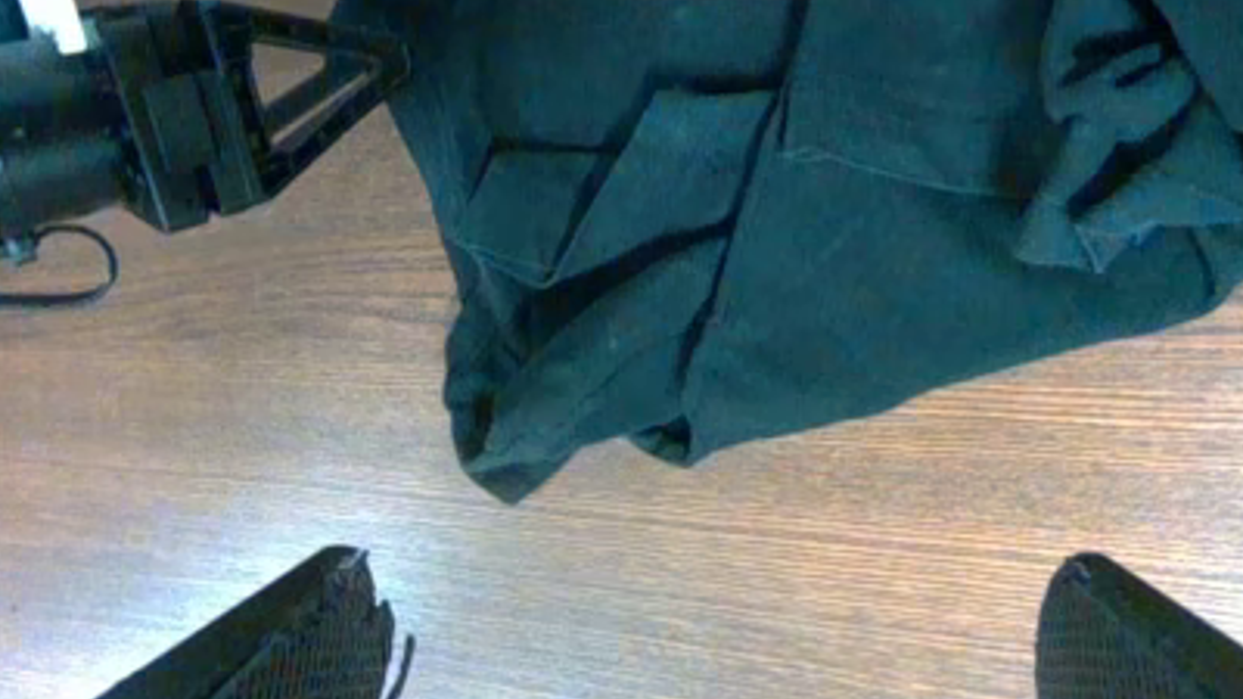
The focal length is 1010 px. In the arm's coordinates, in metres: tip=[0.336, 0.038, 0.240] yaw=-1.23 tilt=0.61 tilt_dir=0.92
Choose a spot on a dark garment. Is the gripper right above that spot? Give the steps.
Dark garment: at (803, 206)
Where the gripper would land: (989, 397)
Offset right in the picture ~ -0.055 m
Offset up in the picture ~ 0.061 m
Picture right, in the arm's axes = (cos(yaw), sin(yaw)) = (cos(-1.23), sin(-1.23)) = (0.334, -0.942)
Picture up, in the arm's axes = (-sin(yaw), cos(yaw)) = (0.942, 0.334)
Move = offset right * picture right + offset up * picture up = -0.055 * (0.334, -0.942) + 0.061 * (0.942, 0.334) = (0.039, 0.072) m
Target = tip + move = (0.336, 0.038) + (0.039, 0.072) = (0.375, 0.110) m
Length of the move = sqrt(0.039**2 + 0.072**2) = 0.082 m
Lined up (within 0.02 m)? 0.082 >= 0.02, so no
